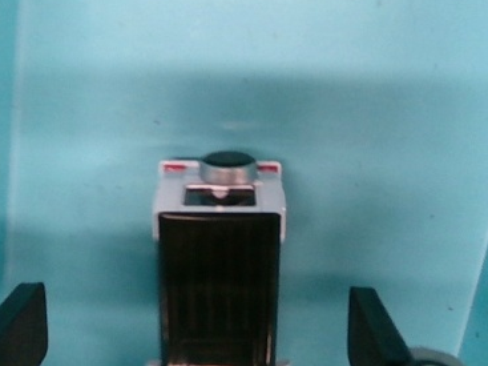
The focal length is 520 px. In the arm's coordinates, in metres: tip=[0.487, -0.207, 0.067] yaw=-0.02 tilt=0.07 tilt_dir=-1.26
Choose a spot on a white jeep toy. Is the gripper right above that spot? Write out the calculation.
White jeep toy: pixel (217, 292)
Going straight down, the gripper lands at: (203, 280)
Gap right in the image ≈ 0.005 m
Gap up in the image ≈ -0.004 m
Image right, in the arm's axes = (cos(yaw), sin(yaw)) = (cos(-0.02), sin(-0.02)) = (1.000, -0.020)
Image up, in the arm's axes = (-sin(yaw), cos(yaw)) = (0.020, 1.000)
Move = gap right × image right + gap up × image up = 0.005 × (1.000, -0.020) + (-0.004) × (0.020, 1.000) = (0.005, -0.004) m
Goal = tip + move = (0.487, -0.207) + (0.005, -0.004) = (0.492, -0.211) m
Length of the move = √(0.005² + (-0.004)²) = 0.006 m
Lined up (within 0.02 m)? 0.006 < 0.02, so yes
